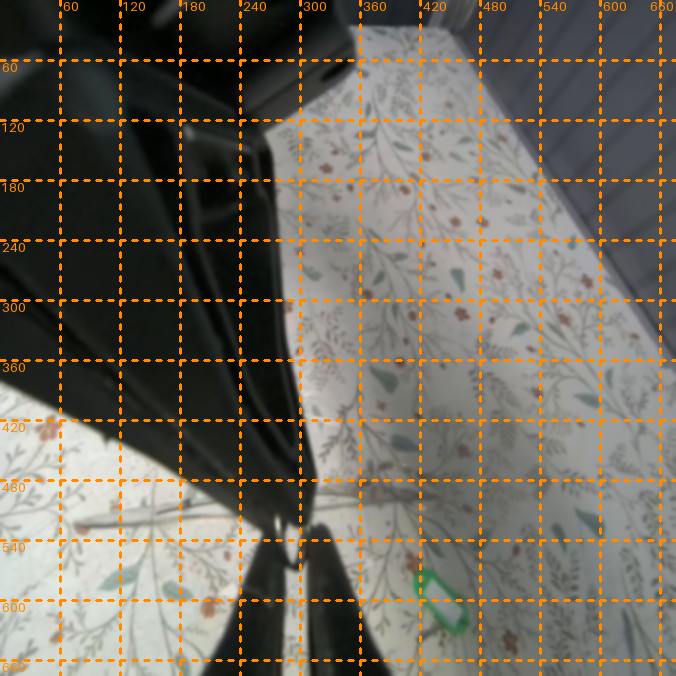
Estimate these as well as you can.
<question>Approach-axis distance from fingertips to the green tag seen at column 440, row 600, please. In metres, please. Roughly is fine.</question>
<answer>0.12 m</answer>
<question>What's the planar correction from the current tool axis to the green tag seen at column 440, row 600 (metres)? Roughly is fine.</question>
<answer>0.12 m right, 0.23 m down</answer>
